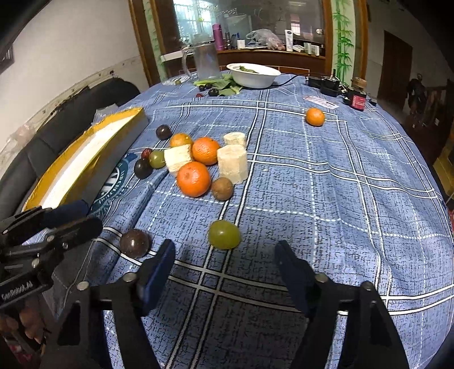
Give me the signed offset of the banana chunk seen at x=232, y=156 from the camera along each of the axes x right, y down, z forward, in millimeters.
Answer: (8, -39, 172)
